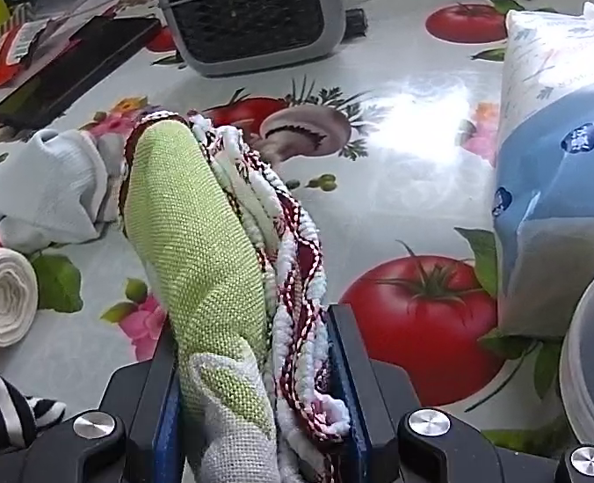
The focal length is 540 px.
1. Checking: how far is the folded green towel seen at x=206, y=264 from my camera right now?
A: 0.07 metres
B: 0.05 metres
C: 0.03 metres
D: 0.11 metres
D
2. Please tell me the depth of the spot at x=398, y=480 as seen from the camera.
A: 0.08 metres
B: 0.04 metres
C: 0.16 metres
A
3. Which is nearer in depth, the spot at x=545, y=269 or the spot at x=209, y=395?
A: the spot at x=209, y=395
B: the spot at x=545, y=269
A
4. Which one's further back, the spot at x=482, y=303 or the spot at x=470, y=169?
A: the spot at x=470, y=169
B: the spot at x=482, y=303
A
